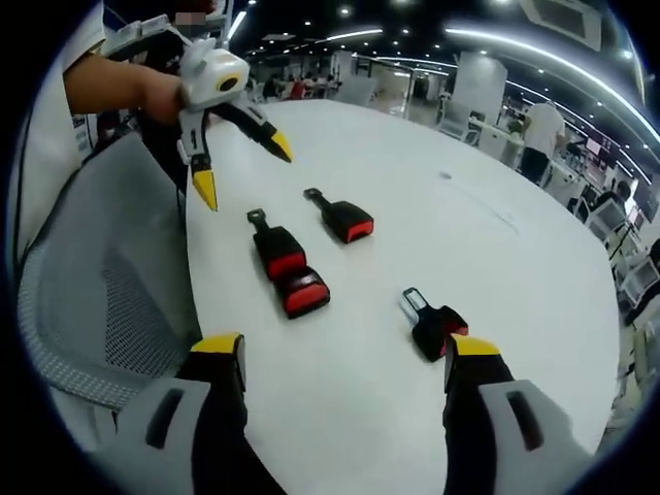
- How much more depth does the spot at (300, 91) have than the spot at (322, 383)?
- 356.4cm.
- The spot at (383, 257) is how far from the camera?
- 29.8cm.
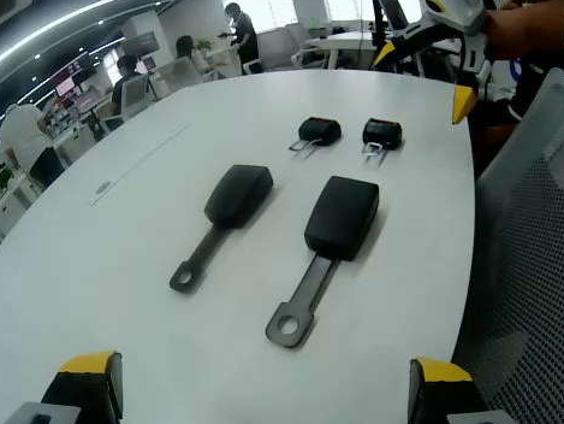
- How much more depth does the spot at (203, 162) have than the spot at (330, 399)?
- 23.7cm.
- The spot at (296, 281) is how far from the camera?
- 19.3cm.
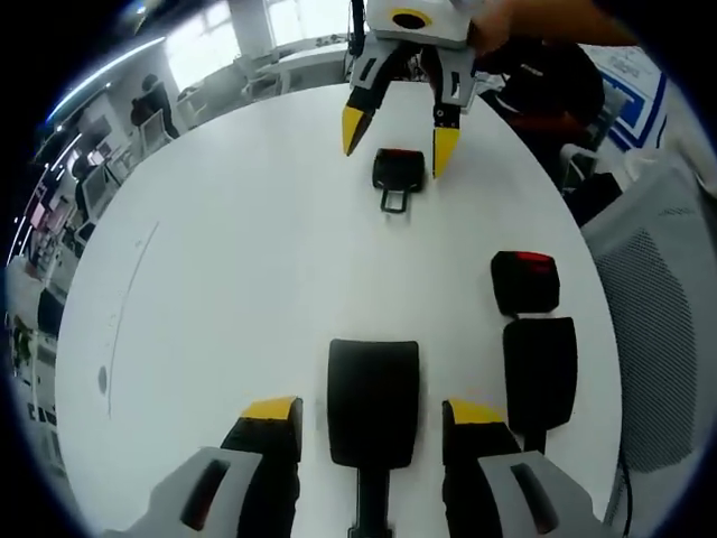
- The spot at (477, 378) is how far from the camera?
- 13.7cm.
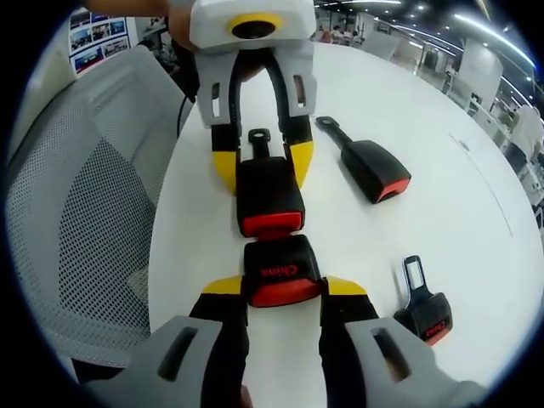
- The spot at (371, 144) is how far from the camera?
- 18.6cm.
